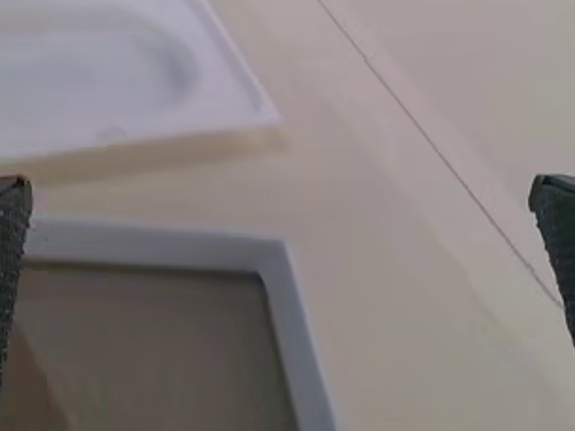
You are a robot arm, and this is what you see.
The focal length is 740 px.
the box at 171,415 depth from viewpoint - 20.5 centimeters
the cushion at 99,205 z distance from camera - Not in frame
